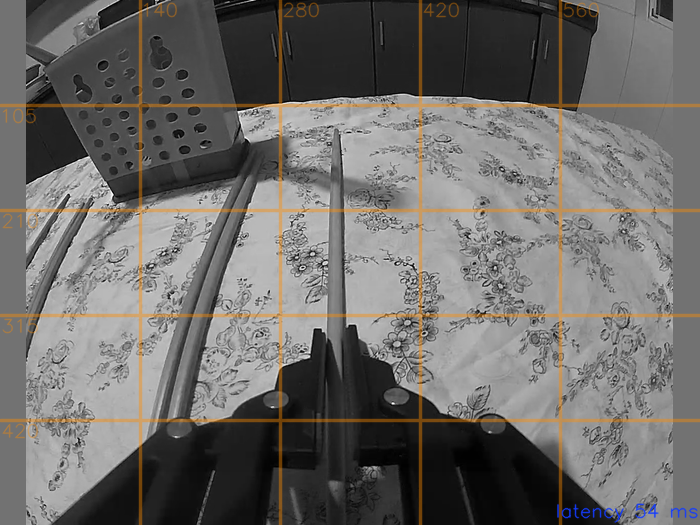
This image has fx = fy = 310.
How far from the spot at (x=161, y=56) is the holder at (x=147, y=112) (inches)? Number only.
1.8
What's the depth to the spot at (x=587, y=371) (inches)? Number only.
4.4
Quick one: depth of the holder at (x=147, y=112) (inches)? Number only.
6.6
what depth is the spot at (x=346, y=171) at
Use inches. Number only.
8.6
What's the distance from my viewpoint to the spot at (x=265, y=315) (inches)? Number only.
5.6
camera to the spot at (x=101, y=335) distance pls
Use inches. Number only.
5.3
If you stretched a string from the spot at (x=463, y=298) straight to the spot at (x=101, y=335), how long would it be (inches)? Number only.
7.8
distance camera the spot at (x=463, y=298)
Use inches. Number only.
5.7
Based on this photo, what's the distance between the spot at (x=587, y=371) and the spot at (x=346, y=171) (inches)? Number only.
7.8
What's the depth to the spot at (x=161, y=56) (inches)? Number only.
5.5
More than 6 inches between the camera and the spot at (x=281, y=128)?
Yes.
